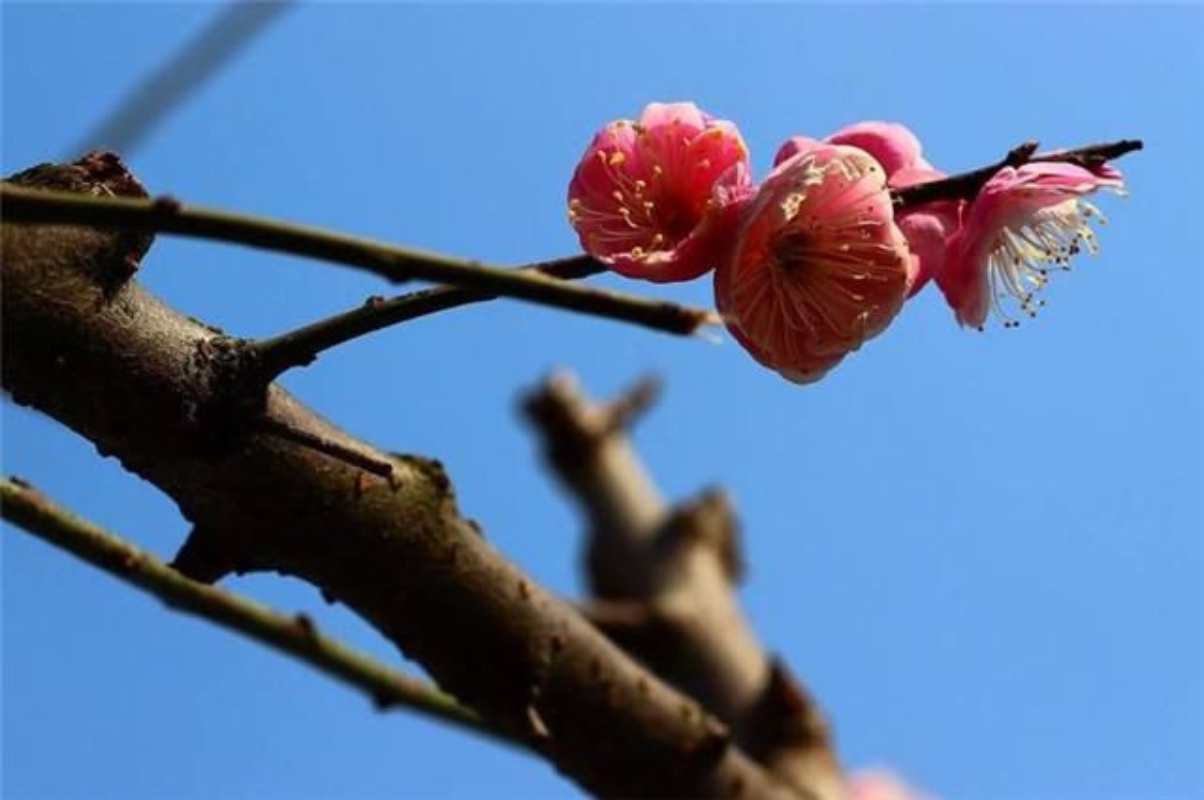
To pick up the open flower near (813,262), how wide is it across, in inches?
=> The open flower near (813,262): about 0.8 inches.
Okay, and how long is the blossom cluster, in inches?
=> Roughly 2.4 inches at its longest.
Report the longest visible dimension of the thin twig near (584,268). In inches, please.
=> I'd guess 3.7 inches.
